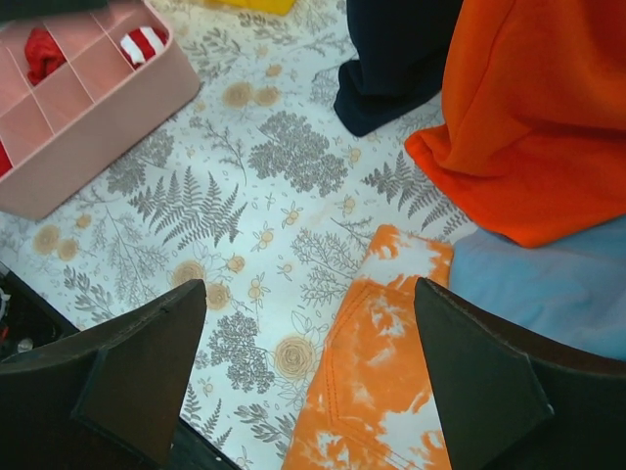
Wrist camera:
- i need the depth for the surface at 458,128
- Roughly 0.279 m
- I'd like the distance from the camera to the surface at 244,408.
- Roughly 0.363 m
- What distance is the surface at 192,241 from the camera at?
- Roughly 0.433 m
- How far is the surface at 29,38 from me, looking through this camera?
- Roughly 0.518 m
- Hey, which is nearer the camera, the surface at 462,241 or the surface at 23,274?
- The surface at 462,241
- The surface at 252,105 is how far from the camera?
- Roughly 0.474 m
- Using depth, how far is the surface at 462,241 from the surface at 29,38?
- Roughly 0.612 m
